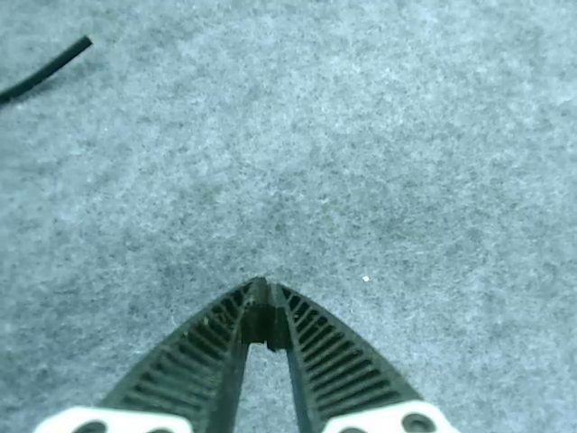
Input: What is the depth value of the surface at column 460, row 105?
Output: The depth is 17.5 centimeters.
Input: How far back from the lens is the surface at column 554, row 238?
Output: It's roughly 16.2 centimeters from the lens.
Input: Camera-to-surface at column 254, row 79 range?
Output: About 16.9 centimeters.
